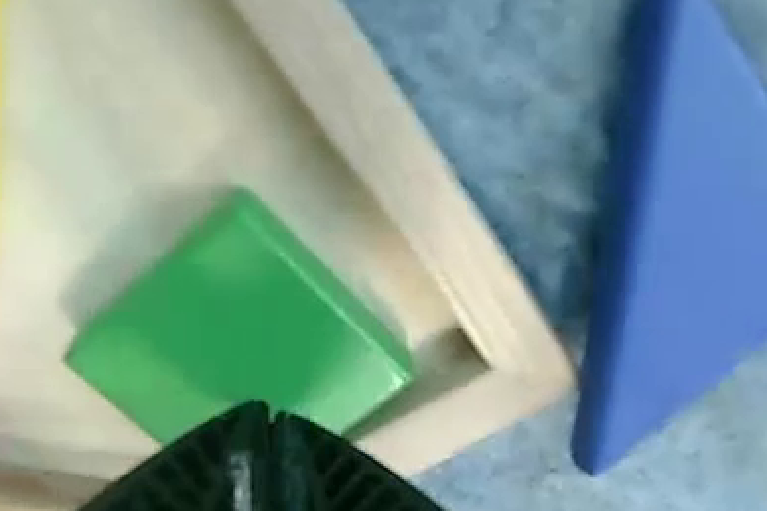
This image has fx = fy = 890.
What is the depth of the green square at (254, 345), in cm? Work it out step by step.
True size: about 3.6 cm
Opposite edges: (159, 441), (329, 271)
Size in pixels = sqrt((329 - 159)^2 + (441 - 271)^2) = 240 px
Distance = focal length * true size / size in pixels = 890 * 3.6 / 240 = 13.3 cm
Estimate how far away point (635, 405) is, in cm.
12.4
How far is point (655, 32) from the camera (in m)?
0.106
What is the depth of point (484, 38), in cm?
11.4
